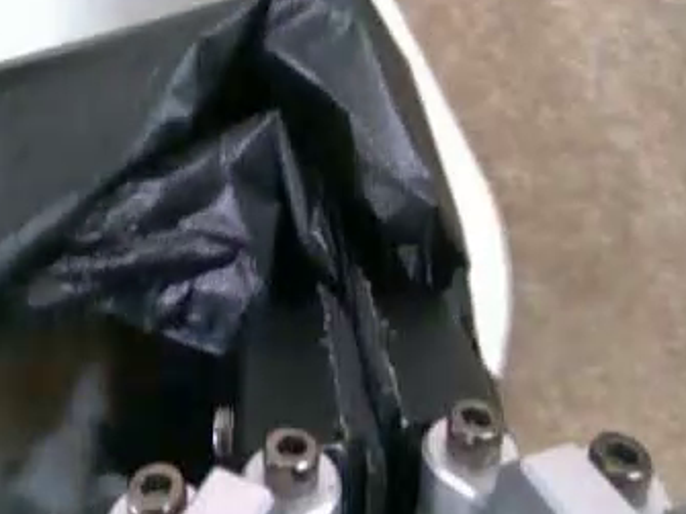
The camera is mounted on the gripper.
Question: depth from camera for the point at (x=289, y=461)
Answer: 0.086 meters

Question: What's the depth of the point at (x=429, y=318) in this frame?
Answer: 0.115 meters

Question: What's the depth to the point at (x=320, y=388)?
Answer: 0.102 meters

